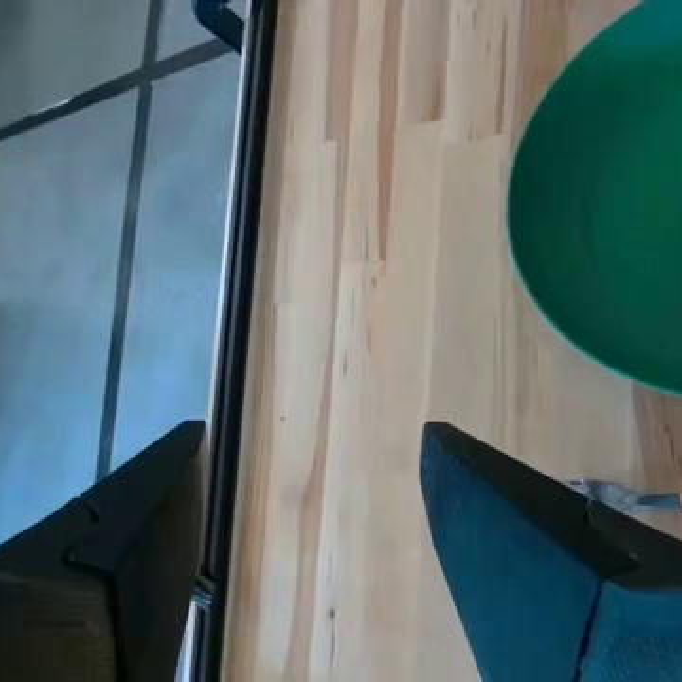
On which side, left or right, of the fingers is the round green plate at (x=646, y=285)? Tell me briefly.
Right!
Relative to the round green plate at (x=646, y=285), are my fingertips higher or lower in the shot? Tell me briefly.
The fingertips are lower in the shot.
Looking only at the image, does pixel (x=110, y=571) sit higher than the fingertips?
No.
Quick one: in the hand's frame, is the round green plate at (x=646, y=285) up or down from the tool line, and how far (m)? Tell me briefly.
Go 0.038m down.
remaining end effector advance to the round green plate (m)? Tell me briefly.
Around 0.273m to go.
